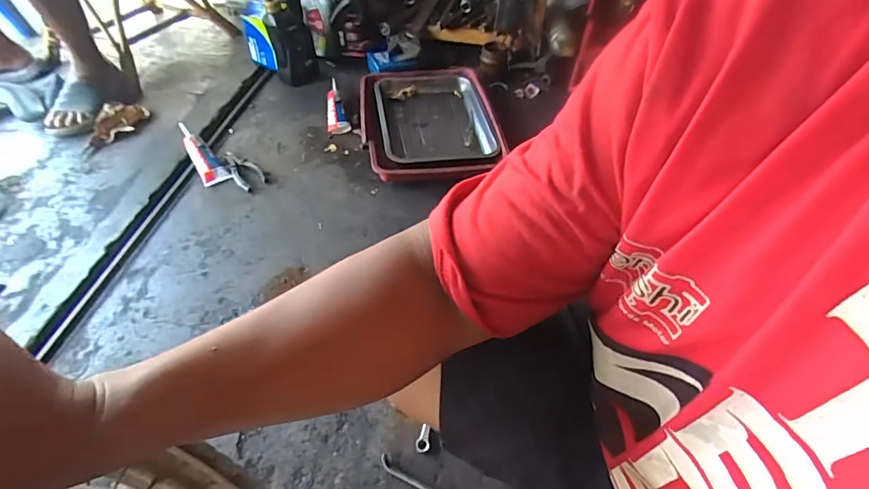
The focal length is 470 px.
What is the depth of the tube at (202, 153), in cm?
109.6
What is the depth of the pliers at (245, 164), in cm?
107.3
